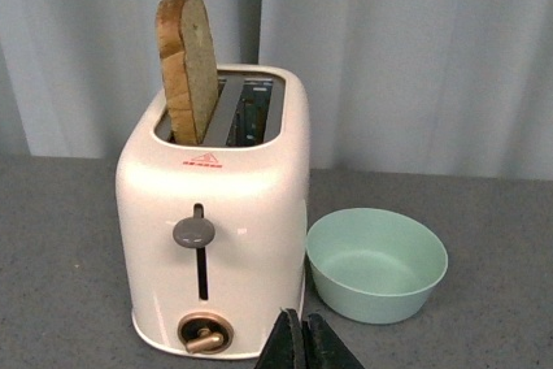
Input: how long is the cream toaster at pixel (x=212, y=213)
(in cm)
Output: 17.1 cm.
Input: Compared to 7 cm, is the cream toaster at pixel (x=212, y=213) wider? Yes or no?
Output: Yes.
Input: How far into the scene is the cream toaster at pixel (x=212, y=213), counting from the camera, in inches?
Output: 11.9 in.
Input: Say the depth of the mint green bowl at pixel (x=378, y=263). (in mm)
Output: 497 mm.
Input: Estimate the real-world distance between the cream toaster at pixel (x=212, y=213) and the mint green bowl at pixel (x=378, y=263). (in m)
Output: 0.246 m.
